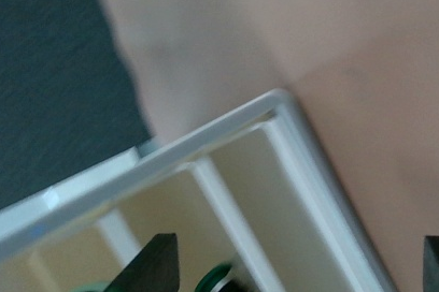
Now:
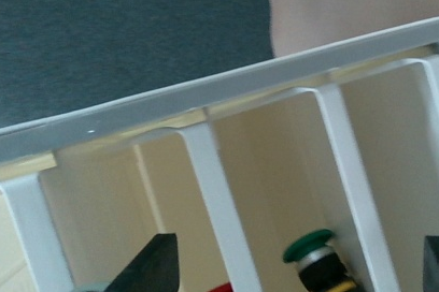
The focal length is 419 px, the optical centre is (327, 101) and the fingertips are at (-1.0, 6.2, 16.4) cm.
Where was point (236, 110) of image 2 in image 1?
[133, 192]
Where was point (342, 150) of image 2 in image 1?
[222, 202]
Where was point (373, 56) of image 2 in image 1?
[231, 129]
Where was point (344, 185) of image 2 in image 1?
[229, 227]
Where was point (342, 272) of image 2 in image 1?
[245, 290]
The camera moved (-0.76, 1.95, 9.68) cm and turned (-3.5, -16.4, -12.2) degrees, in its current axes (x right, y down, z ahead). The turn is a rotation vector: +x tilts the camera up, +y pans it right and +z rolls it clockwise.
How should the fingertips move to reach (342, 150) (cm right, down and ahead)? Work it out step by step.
In image 1: (222, 202)
Lens distortion: small, but the point shifts too little to triangulate reliably
Depth ≈ 21.4 cm
Right of the camera = (x - centre x) * depth / focal length = (342 - 327) * 21.4 / 419 = 0.8 cm
Down from the camera = (y - centre y) * depth / focal length = (150 - 101) * 21.4 / 419 = 2.5 cm
Offset = (right, down, depth) - fingertips = (0.8, 2.5, 21.4) - (-1.0, 6.2, 16.4) = (1.8, -3.7, 5.0) cm
If I closed now, would that point be between the fingertips? no
